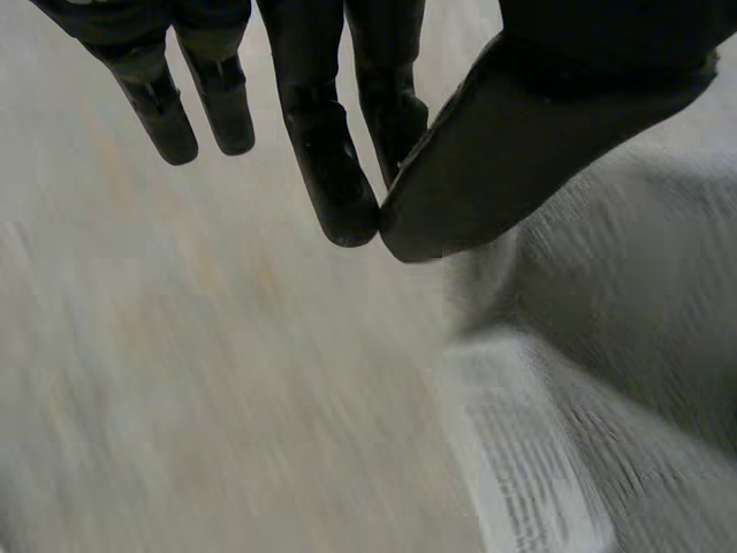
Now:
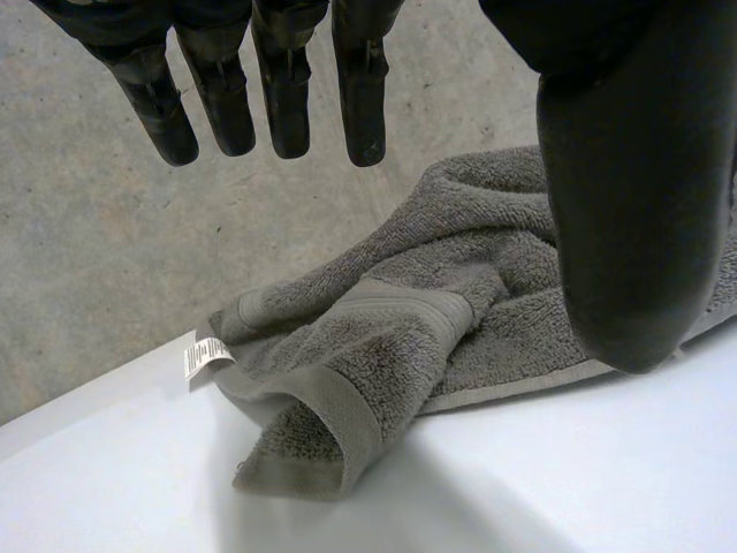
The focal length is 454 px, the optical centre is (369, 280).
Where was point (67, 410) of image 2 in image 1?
out of view
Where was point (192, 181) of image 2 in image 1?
[403, 474]
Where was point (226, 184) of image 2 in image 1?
[438, 473]
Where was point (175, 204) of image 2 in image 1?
[386, 503]
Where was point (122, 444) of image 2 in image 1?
out of view
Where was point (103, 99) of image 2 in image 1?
[316, 399]
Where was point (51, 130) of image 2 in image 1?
[269, 438]
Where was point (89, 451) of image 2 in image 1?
out of view
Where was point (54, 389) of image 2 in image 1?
out of view
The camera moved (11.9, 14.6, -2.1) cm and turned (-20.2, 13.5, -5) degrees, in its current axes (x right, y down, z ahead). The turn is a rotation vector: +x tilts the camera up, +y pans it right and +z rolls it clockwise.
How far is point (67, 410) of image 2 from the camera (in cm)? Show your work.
Same point in image 1: out of view, so can't triangulate
Depth ≈ 47.5 cm
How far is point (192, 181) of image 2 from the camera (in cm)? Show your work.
Same point in image 1: (403, 474)
Lens distortion: small
With the camera's turn undone = (403, 474) rotated by (20.2, -13.5, 5) degrees = (287, 302)
Shift in y = 302 − 181 = 121 px
Pixels from centre = 302 − 280 = 22 px
Depth = (focal length × move down − pixels from centre × move ahead) / shift = (454 × 14.6 − 22 × (-2.1)) / 121 = (6628.4 − (-46.2)) / 121 = 6674.6 / 121 = 55.2 cm
